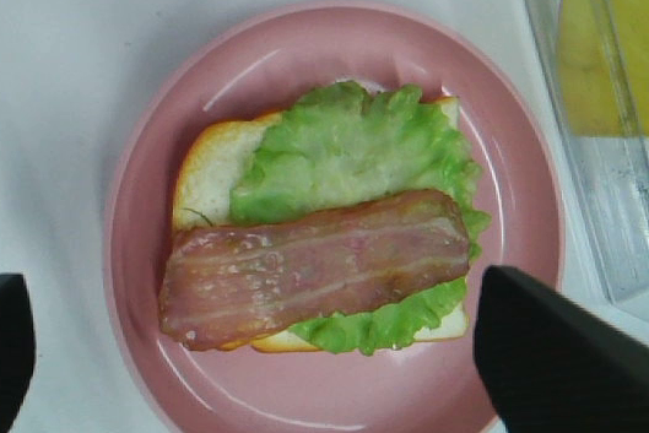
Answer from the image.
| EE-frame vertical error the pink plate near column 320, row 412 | down by 5.5 inches |
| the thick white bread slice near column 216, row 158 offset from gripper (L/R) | left by 0.5 inches |
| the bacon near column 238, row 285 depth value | 9.6 inches |
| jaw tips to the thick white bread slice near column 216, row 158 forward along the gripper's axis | 5.1 inches |
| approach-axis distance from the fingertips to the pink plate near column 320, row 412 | 4.6 inches |
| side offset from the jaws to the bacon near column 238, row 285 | left by 0.2 inches |
